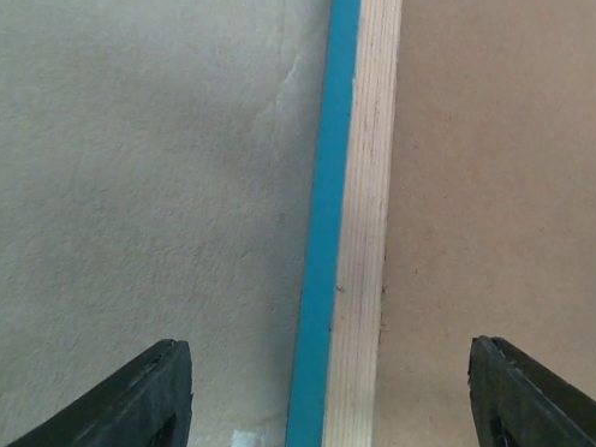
<question>distance camera point x=43, y=309
Tell me briefly.</question>
<answer>4.3 in.</answer>
<question>Give me the depth of point x=15, y=215. Tell me briefly.</question>
<answer>That's 4.3 in.</answer>
<question>Estimate depth: point x=12, y=61. Tell me briefly.</question>
<answer>About 4.4 in from the camera.</answer>
